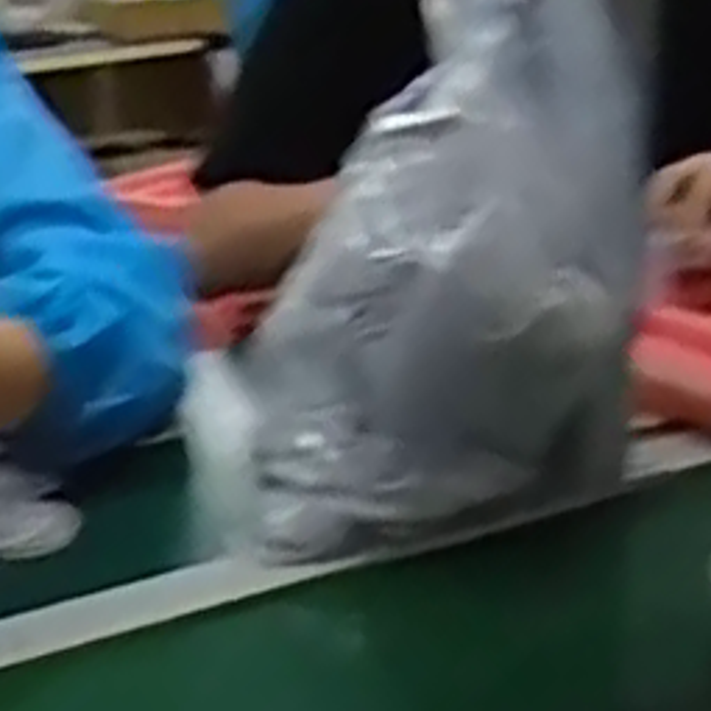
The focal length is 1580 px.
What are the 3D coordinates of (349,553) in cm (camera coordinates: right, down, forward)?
(-0.3, 10.7, 84.9)

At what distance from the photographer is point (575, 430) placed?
2.717ft

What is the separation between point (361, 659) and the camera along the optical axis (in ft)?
2.852

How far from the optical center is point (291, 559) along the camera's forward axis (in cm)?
82.6

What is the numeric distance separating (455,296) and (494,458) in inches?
3.99

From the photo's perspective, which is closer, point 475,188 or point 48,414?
point 475,188

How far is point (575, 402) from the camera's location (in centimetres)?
81.3

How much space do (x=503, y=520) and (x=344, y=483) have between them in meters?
0.091

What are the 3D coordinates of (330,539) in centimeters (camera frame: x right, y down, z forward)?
(-1.3, 9.9, 84.3)

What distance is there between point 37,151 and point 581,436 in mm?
411

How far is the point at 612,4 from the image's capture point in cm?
79.4

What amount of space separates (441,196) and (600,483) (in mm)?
204

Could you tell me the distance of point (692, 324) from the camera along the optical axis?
44.34 inches

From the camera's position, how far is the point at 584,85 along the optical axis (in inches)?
32.41

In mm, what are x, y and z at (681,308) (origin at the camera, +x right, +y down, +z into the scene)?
(236, -34, 1138)

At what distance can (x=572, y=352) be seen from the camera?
31.30 inches

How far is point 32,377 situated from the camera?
839mm

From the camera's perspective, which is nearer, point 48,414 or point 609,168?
point 609,168

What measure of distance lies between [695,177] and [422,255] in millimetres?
433

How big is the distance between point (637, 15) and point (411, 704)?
1.294 ft
